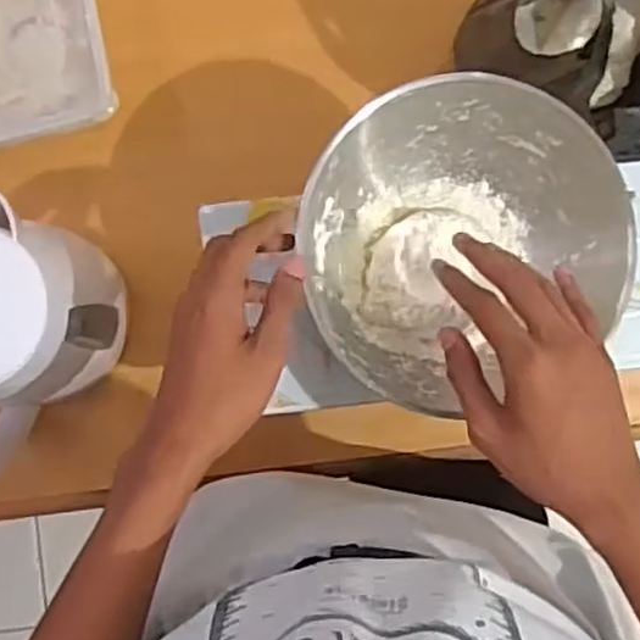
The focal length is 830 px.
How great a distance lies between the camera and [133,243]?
0.754 m

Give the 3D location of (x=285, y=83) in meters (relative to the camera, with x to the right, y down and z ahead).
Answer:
(-0.032, -0.218, 0.760)

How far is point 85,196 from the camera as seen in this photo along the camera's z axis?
72.3 cm

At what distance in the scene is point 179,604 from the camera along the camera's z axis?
45.8 centimetres

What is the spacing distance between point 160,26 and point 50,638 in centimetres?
53.5

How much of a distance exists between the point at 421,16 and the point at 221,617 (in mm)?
576

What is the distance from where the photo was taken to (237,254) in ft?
1.585

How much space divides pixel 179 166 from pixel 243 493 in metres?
0.332

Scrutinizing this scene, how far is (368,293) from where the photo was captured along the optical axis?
58.1 cm

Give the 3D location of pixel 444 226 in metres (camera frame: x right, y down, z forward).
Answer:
(0.086, -0.065, 0.576)

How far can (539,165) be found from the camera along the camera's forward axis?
0.584 m

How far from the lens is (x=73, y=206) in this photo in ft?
2.356

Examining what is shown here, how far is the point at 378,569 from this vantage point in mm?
402

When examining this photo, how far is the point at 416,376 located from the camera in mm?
571

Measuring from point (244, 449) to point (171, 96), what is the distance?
334 mm

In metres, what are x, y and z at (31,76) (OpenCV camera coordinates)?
(-0.233, -0.197, 0.663)
